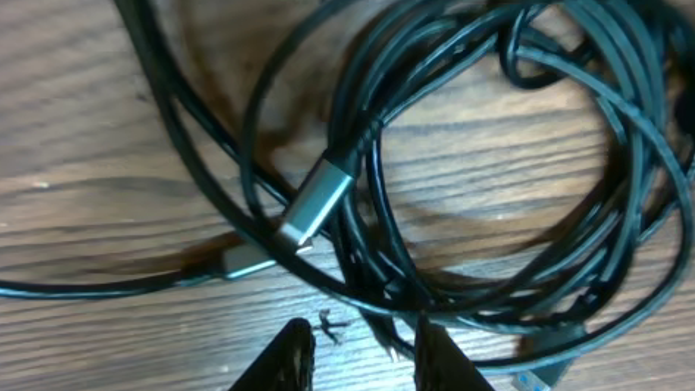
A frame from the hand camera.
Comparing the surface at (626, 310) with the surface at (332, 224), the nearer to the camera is the surface at (332, 224).
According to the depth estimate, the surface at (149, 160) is 147 mm from the camera.
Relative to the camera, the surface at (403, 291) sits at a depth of 156 mm.
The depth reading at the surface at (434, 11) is 131 mm.
